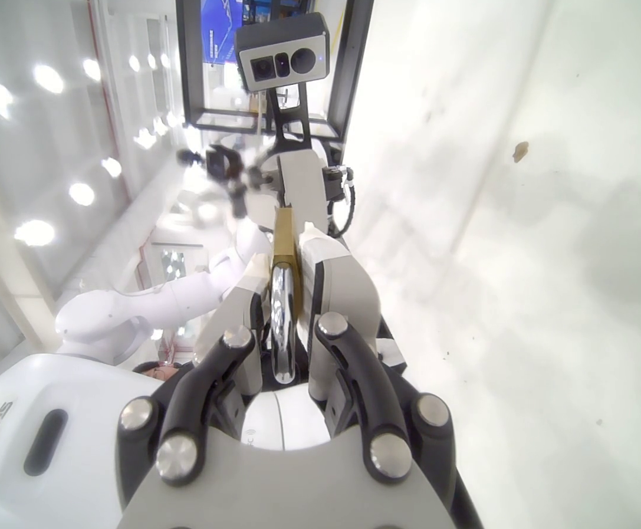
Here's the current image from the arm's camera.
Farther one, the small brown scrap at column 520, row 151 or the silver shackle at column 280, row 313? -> small brown scrap
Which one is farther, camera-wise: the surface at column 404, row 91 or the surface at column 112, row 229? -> surface at column 112, row 229
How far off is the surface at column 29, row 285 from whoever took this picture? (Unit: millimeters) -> 2975
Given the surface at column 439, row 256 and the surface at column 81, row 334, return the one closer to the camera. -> surface at column 439, row 256
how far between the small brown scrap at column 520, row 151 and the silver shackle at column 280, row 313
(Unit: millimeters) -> 217
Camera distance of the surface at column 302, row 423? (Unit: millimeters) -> 371
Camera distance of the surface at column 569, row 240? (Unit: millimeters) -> 179
